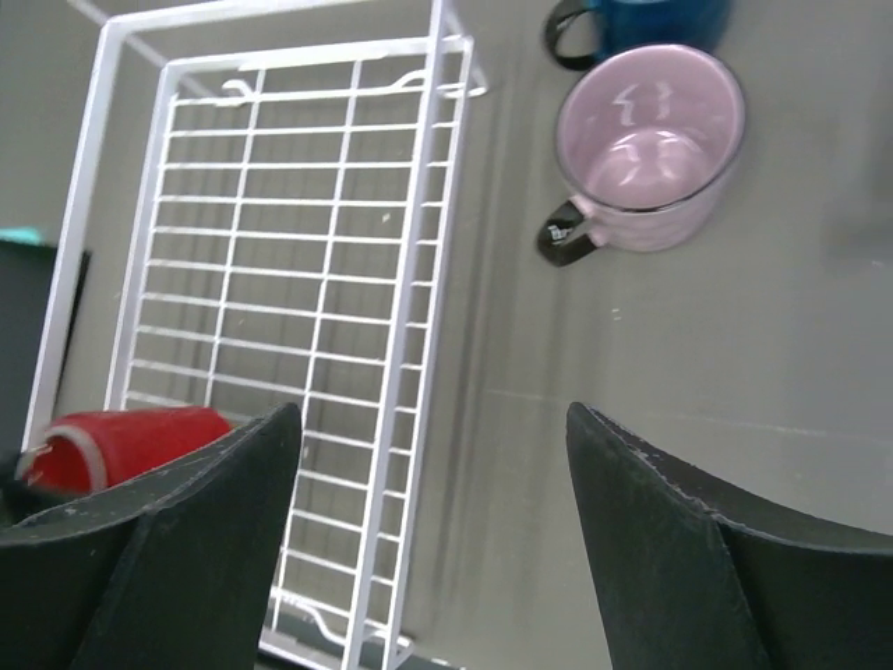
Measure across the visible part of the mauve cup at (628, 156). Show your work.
Actual span ≈ 8.4 cm
Endpoints: (556, 144), (728, 174)
Span in pixels = √((728 - 556)² + (174 - 144)²) = 175 px
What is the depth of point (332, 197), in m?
0.430
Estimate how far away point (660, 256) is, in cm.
34.0
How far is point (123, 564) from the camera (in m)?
0.066
